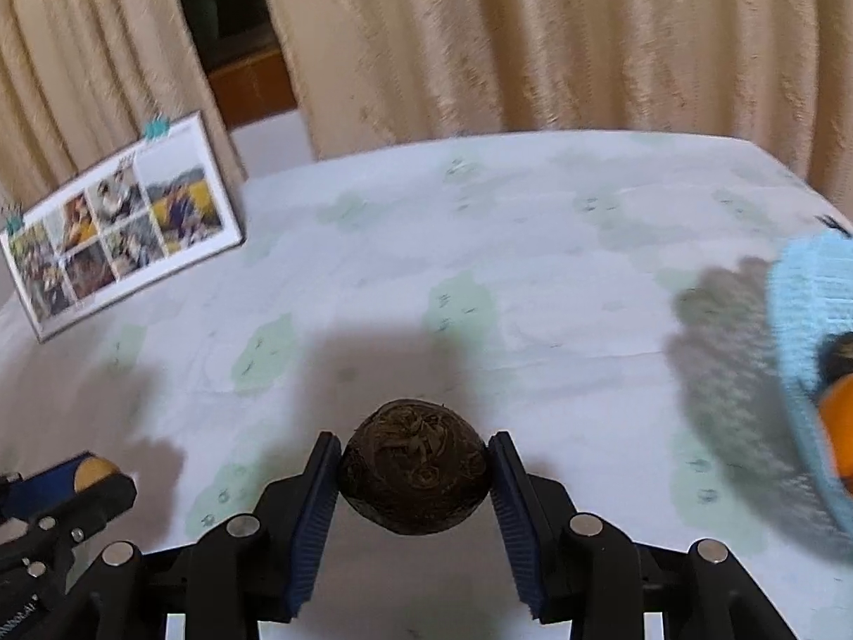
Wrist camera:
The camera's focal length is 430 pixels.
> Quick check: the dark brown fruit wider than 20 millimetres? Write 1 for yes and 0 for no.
1
